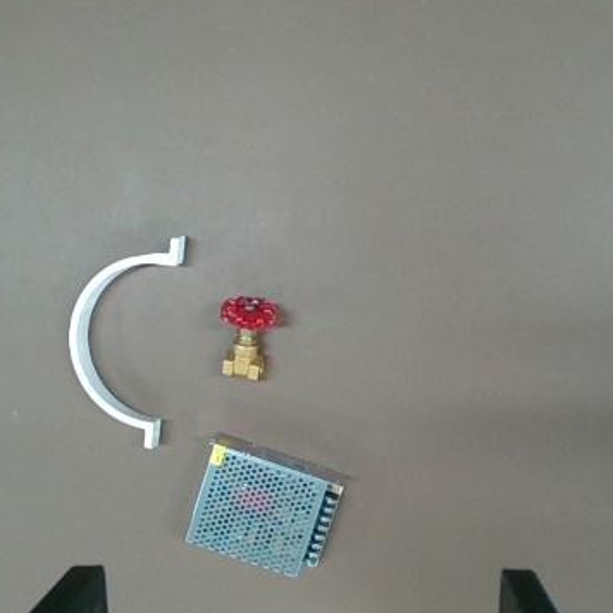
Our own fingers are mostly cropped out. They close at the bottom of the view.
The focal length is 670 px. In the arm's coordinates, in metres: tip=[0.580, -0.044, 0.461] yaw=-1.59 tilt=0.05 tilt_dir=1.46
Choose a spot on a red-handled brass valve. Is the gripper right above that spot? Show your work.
Red-handled brass valve: at (253, 315)
Spot straight below the gripper: (357, 377)
Error right in the image ≈ -0.089 m
Error up in the image ≈ 0.061 m
Image right, in the arm's axes = (cos(yaw), sin(yaw)) = (cos(-1.59), sin(-1.59)) = (-0.019, -1.000)
Image up, in the arm's axes = (-sin(yaw), cos(yaw)) = (1.000, -0.019)
Move = error right × image right + error up × image up = -0.089 × (-0.019, -1.000) + 0.061 × (1.000, -0.019) = (0.063, 0.088) m
New position = tip + move = (0.580, -0.044) + (0.063, 0.088) = (0.643, 0.044) m
Distance to move = √(0.063² + 0.088²) = 0.108 m
Lined up (within 0.02 m)? 0.108 ≥ 0.02, so no
